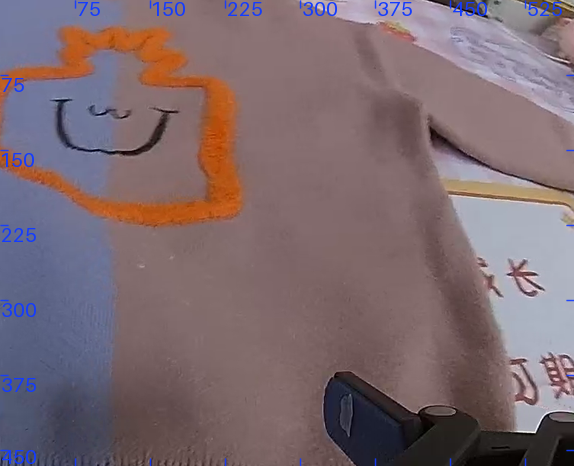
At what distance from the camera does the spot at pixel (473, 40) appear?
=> 55.0 centimetres
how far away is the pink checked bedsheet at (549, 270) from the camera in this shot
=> 32.6 centimetres
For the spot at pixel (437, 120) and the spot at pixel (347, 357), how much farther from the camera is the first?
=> 13.7 centimetres
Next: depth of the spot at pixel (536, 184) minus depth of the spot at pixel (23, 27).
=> 5.6 centimetres
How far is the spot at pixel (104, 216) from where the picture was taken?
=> 24.2 centimetres
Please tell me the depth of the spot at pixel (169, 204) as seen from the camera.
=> 25.9 centimetres
